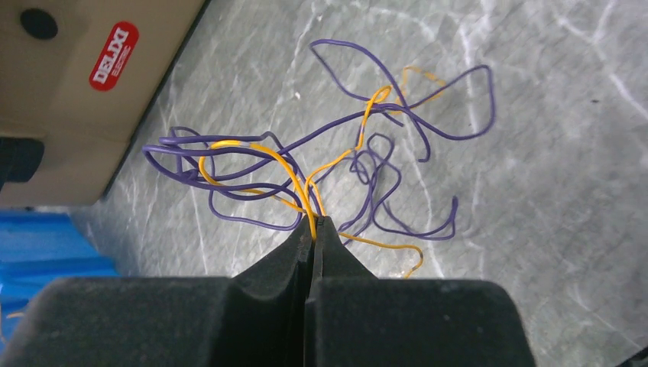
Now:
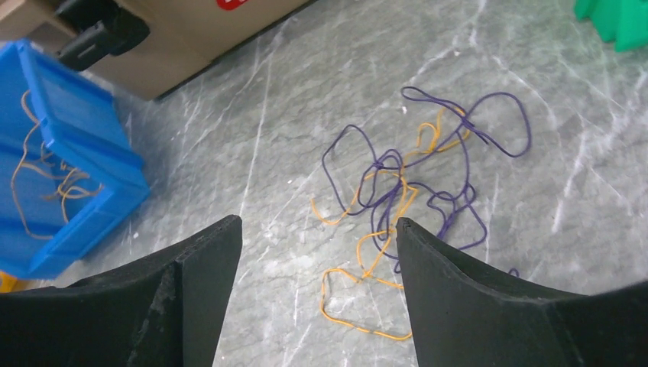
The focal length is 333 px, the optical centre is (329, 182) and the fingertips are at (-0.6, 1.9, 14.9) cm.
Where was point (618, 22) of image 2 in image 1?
out of view
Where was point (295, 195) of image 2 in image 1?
[241, 225]
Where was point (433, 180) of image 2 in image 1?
[348, 146]
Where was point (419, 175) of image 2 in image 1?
[335, 149]
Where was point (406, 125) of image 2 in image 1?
[305, 109]
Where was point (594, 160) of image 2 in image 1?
[481, 49]
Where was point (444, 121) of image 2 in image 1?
[334, 86]
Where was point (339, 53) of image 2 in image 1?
[225, 74]
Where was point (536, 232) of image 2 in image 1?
[461, 146]
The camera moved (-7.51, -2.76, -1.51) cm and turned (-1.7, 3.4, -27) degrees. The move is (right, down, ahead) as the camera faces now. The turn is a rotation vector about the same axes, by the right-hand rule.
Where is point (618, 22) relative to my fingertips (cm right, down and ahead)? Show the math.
Match in image 1: out of view, so can't triangulate
Estimated depth ≈ 22.9 cm
Right of the camera ≈ 20.1 cm
Down from the camera ≈ -11.1 cm
Offset = (right, down, depth) − fingertips = (20.1, -11.1, 22.9) − (-0.6, 1.9, 14.9) = (20.7, -13.0, 8.0) cm
Would the fingertips close on that exact spot? no
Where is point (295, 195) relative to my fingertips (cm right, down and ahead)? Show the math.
Match in image 1: (241, 225)
Lens distortion: small
Without the rotation = (241, 225) rotated by (1.7, -3.4, 27) degrees = (212, 166)
Parallax in x = 212 − 295 = -83 px
Pixels from centre = 212 − 329 = -117 px
Depth = (focal length × move right − pixels from centre × move ahead) / parallax = (333 × (-7.51) − (-117) × (-1.51)) / (-83) = (-2500.83 − 176.67) / (-83) = -2677.5 / (-83) = 32.3 cm
Right of the camera = (x − centre x) × depth / focal length = (295 − 329) × 32.3 / 333 = -3.3 cm
Down from the camera = (y − centre y) × depth / focal length = (195 − 182) × 32.3 / 333 = 1.3 cm
Offset = (right, down, depth) − fingertips = (-3.3, 1.3, 32.3) − (-0.6, 1.9, 14.9) = (-2.7, -0.6, 17.4) cm
Would the fingertips close on that exact spot? no
